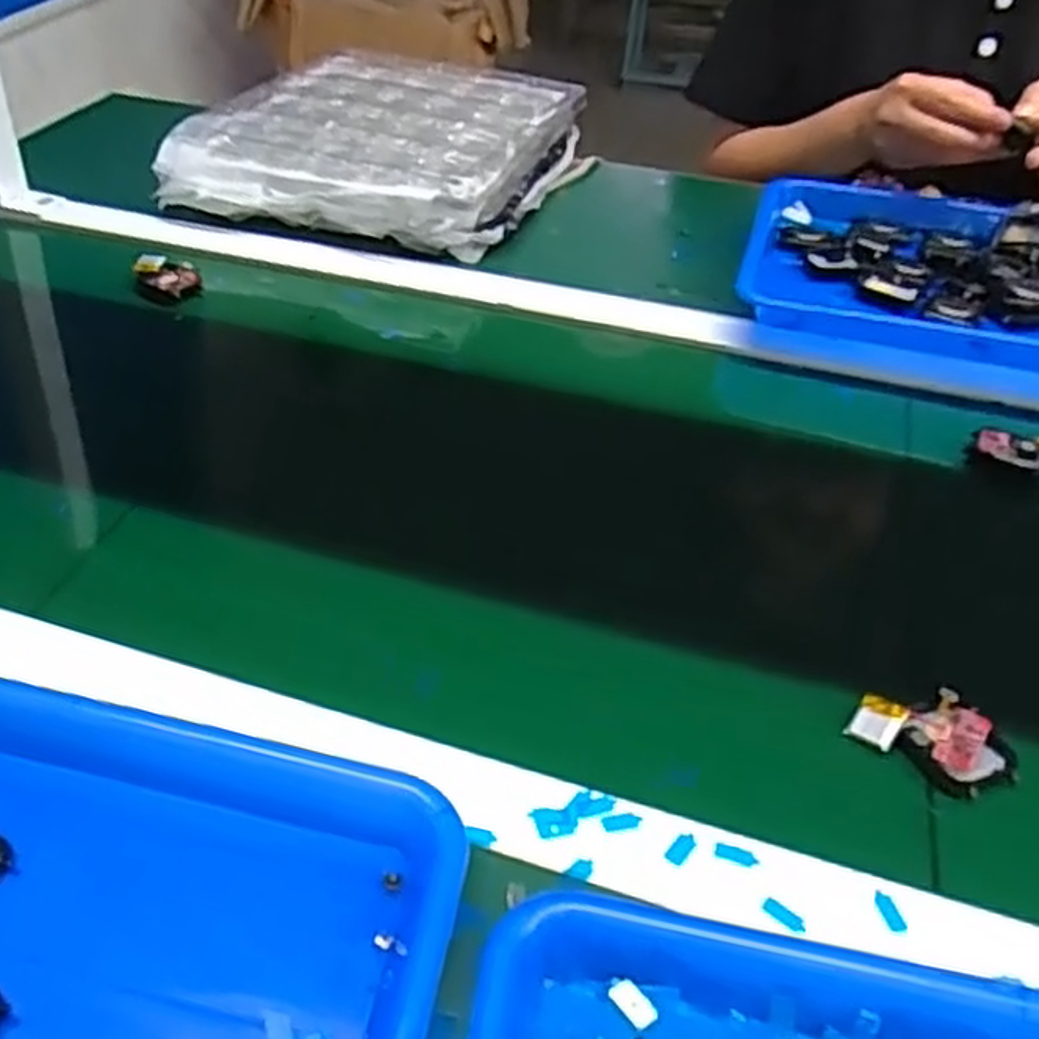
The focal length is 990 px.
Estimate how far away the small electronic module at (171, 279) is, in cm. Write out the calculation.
Endpoints: (131, 270), (203, 290)
Physical span ~ 5.7 cm
Span in the image = sqrt((203 - 131)**2 + (290 - 270)**2) = 75 px
Depth = focal length * physical span / span in the image = 990 * 5.7 / 75 = 75.2 cm
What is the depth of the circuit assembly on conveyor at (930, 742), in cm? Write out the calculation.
Endpoints: (866, 694), (1015, 781)
Physical span ~ 7.5 cm
Span in the image = sqrt((1015 - 866)**2 + (781 - 694)**2) = 173 px
Depth = focal length * physical span / span in the image = 990 * 7.5 / 173 = 42.9 cm
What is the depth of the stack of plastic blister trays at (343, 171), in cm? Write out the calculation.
Endpoints: (185, 118), (562, 185)
Physical span ~ 33.9 cm
Span in the image = sqrt((562 - 185)**2 + (185 - 118)**2) = 383 px
Depth = focal length * physical span / span in the image = 990 * 33.9 / 383 = 87.6 cm
